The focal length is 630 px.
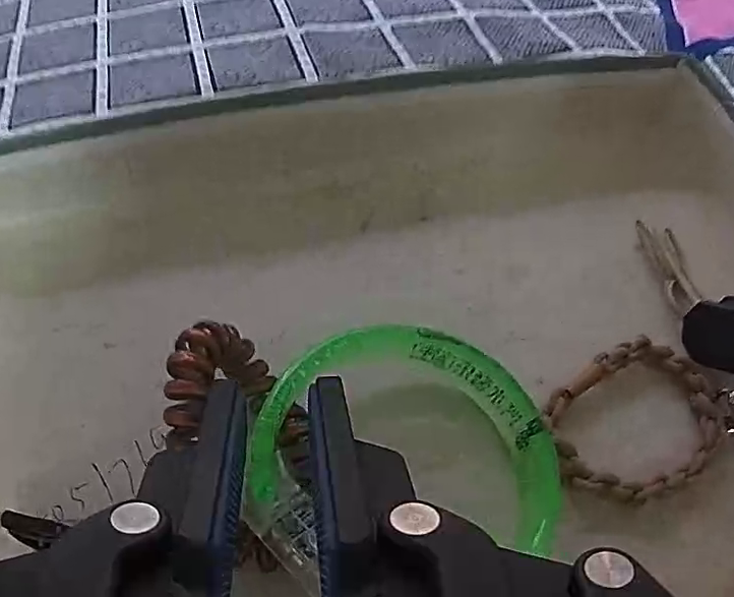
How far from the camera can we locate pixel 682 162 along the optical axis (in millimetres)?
230

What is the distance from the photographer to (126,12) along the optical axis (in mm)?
263

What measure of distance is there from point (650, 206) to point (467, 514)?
0.135 meters

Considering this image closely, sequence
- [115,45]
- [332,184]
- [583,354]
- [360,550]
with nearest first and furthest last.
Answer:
[360,550] < [583,354] < [332,184] < [115,45]

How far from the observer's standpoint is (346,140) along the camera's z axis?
0.652 feet

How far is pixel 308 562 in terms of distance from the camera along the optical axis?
0.125 meters

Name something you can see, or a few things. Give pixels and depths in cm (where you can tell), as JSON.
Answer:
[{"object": "translucent green bangle", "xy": [487, 387]}, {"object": "shallow beige tray", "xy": [374, 152], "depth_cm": 20.4}, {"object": "small dark clip", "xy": [28, 525], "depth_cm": 12.3}, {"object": "braided tan bracelet", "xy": [619, 425]}, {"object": "brown coiled bracelet", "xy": [208, 355]}]

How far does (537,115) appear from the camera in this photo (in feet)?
0.700

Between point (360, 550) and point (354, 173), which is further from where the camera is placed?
point (354, 173)

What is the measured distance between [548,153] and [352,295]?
0.096m

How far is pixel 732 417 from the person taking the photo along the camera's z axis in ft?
0.543

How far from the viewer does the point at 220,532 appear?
3.02 inches

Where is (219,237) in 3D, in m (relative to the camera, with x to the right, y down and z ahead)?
(-0.046, -0.019, 0.189)

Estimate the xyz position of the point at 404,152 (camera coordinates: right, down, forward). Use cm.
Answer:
(1.3, -4.9, 20.7)

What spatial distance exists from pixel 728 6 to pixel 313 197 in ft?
1.062

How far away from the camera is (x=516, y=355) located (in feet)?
0.585

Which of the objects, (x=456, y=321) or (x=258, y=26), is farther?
(x=258, y=26)

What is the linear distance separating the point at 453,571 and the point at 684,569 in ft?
0.376
